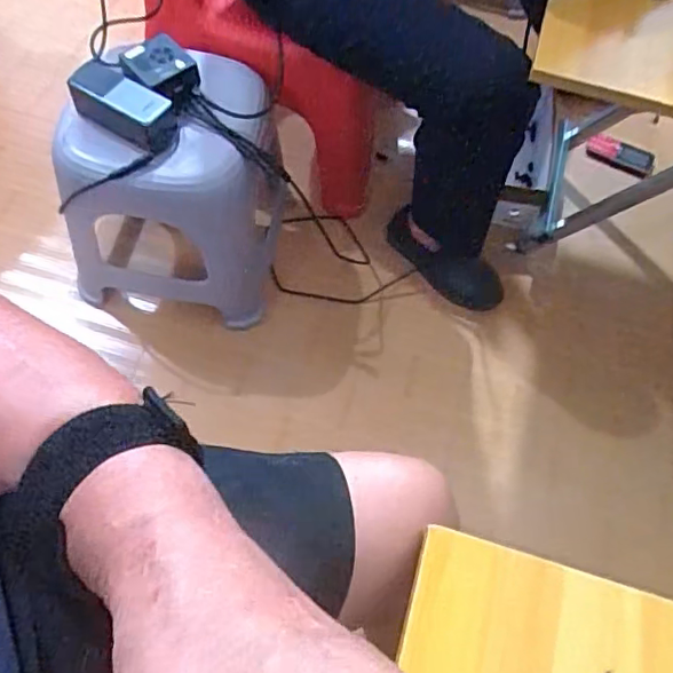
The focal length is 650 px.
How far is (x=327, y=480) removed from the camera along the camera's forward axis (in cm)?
46.1

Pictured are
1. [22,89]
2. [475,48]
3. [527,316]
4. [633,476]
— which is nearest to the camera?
[475,48]

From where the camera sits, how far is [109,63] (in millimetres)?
909

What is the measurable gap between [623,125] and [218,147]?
807mm

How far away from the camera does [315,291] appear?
1139 mm

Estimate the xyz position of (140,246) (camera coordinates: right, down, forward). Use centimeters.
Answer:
(-35.7, -16.3, 118.7)

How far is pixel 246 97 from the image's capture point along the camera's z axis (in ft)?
3.01

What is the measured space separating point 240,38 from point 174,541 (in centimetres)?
101.3

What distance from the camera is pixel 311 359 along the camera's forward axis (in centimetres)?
107.6

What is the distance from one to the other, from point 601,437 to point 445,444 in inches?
10.57

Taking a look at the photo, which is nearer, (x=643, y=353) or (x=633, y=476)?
(x=633, y=476)

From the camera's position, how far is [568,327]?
1.12 m

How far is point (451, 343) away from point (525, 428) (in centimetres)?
17.8

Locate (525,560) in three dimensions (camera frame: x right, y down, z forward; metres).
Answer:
(0.125, 0.147, 0.430)

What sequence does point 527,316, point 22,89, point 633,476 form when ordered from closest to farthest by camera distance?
point 633,476
point 527,316
point 22,89

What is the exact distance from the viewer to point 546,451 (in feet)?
3.35

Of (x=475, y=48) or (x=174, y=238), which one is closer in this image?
(x=475, y=48)

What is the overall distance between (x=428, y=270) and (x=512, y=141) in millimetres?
265

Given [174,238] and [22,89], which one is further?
[22,89]

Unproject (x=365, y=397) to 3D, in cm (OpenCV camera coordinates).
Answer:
(4.6, 9.7, 103.0)

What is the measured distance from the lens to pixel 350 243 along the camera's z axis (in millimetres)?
1152

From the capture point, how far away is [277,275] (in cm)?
114.5

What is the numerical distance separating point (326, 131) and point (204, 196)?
44.7 centimetres
